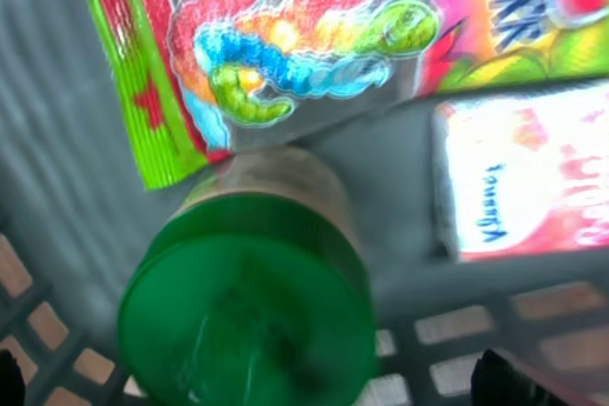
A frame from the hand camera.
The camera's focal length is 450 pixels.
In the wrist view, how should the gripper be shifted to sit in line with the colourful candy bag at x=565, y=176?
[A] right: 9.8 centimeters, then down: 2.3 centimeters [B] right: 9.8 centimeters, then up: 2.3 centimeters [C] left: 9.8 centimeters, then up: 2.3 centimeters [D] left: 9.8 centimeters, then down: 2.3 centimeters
[B]
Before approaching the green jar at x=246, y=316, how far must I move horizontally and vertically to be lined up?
Left: 0.0 centimeters, then up: 0.4 centimeters.
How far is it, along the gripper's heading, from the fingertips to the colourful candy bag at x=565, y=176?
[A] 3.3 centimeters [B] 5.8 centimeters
[B]
